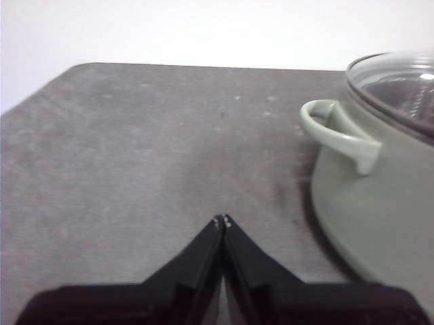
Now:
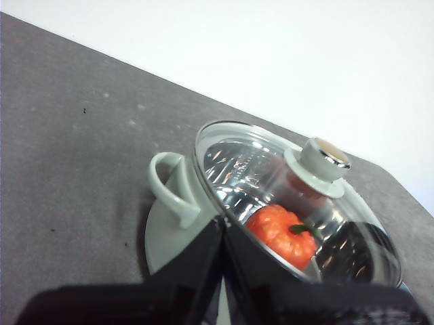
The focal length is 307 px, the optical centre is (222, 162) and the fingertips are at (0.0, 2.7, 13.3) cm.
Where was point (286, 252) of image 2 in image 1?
out of view
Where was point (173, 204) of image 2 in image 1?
[342, 143]
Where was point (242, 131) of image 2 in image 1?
[402, 65]
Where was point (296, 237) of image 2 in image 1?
out of view
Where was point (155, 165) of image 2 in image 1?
[308, 113]
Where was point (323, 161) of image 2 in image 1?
out of view
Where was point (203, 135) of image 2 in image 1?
[354, 75]
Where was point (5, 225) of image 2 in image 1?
[179, 218]
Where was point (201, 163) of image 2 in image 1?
[365, 93]
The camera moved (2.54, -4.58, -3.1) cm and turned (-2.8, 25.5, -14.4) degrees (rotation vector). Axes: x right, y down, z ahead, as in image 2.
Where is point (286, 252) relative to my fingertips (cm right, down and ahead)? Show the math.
In image 1: out of view, so can't triangulate
Depth by eye ≈ 30.0 cm
Right of the camera = (x − centre x) × depth ÷ focal length = (286 − 222) × 30.0 ÷ 307 = 6.3 cm
Down from the camera = (y − centre y) × depth ÷ focal length = (252 − 162) × 30.0 ÷ 307 = 8.8 cm
Offset = (right, down, depth) − fingertips = (6.3, 8.8, 30.0) − (0.0, 2.7, 13.3) = (6.3, 6.1, 16.7) cm
Between the fingers? no
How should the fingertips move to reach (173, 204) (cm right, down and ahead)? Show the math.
In image 1: (342, 143)
Lens distortion: small
Without the rotation = (342, 143) rotated by (2.8, -25.5, 14.4) degrees = (204, 141)
Shift in y = 141 − 204 = -63 px
Pixels from centre = 141 − 162 = -21 px
Depth = (focal length × move down − pixels from centre × move ahead) ÷ shift = (307 × (-4.58) − (-21) × (-3.1)) ÷ (-63) = (-1406.06 − 65.1) ÷ (-63) = -1471.16 ÷ (-63) = 23.4 cm
Right of the camera = (x − centre x) × depth ÷ focal length = (173 − 222) × 23.4 ÷ 307 = -3.7 cm
Down from the camera = (y − centre y) × depth ÷ focal length = (204 − 162) × 23.4 ÷ 307 = 3.2 cm
Offset = (right, down, depth) − fingertips = (-3.7, 3.2, 23.4) − (0.0, 2.7, 13.3) = (-3.7, 0.5, 10.1) cm
Between the fingers? no
